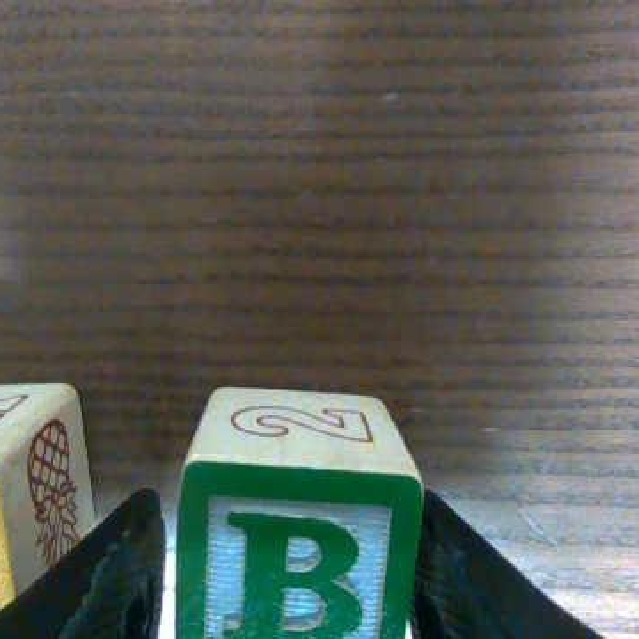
- How far sideways, vertically and forward or back is the block at x=302, y=487 from the tool tip? A rough figure will do.
- right: 0.00 m, up: 0.02 m, back: 0.01 m
